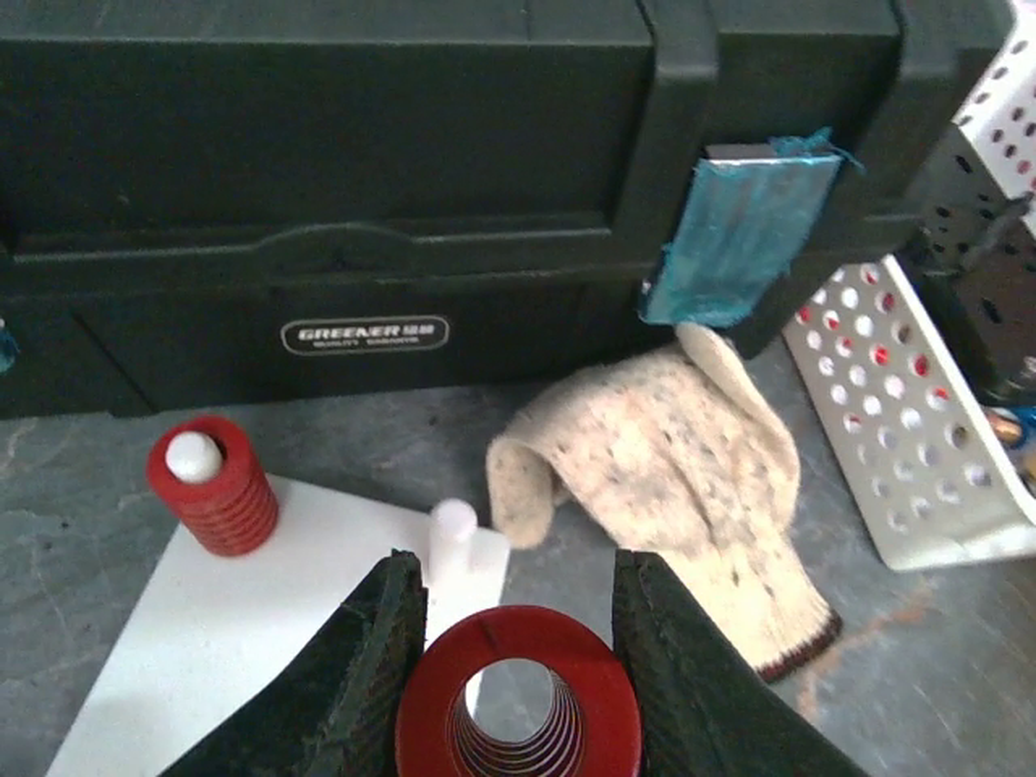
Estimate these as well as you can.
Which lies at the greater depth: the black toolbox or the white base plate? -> the white base plate
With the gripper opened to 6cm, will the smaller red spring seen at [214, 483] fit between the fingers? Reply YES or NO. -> YES
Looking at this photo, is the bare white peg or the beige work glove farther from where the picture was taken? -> the beige work glove
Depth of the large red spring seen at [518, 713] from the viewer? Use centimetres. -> 22.2cm
